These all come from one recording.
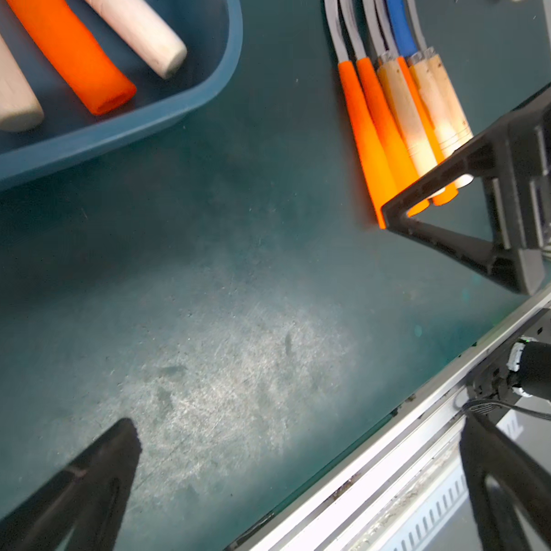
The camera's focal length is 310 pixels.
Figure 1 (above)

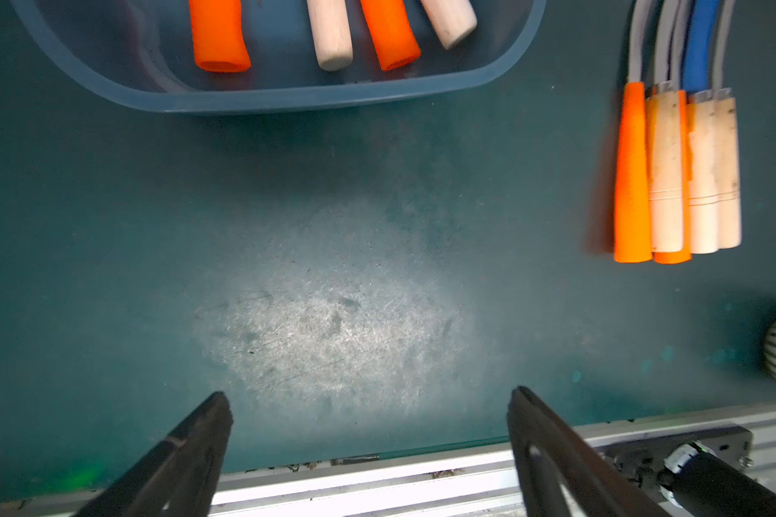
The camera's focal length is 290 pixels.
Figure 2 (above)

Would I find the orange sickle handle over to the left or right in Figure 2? right
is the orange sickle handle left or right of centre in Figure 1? left
